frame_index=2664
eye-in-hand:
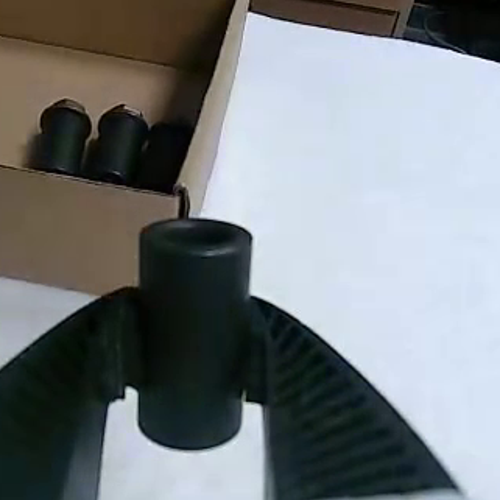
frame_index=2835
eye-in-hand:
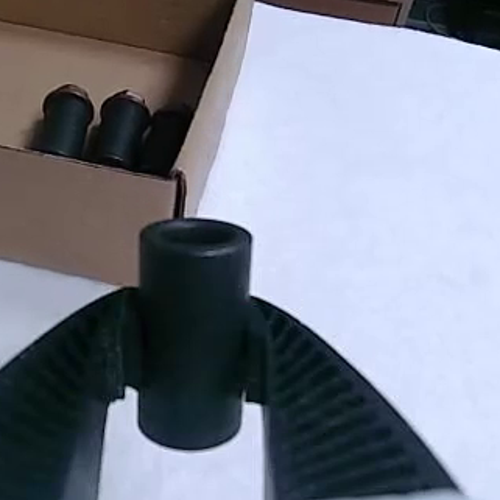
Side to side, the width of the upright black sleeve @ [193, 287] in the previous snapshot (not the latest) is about 1.9 cm.
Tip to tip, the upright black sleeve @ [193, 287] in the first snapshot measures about 4.2 cm.
